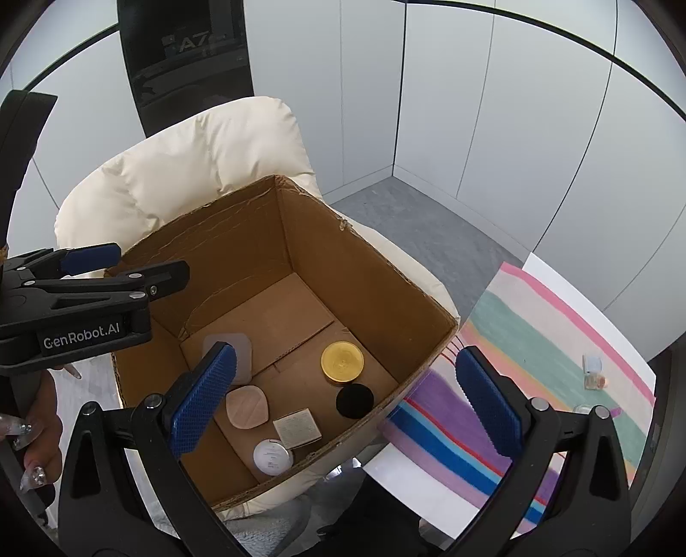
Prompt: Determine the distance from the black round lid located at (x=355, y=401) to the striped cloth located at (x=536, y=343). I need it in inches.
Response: Roughly 12.7 in.

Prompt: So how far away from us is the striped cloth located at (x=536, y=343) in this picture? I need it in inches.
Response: Roughly 14.0 in.

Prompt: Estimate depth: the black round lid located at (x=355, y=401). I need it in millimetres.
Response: Roughly 347 mm.

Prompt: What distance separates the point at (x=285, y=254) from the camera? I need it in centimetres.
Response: Roughly 45.5 cm.

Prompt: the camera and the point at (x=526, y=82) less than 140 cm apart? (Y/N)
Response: Y.

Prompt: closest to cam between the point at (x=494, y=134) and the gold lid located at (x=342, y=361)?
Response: The gold lid located at (x=342, y=361).

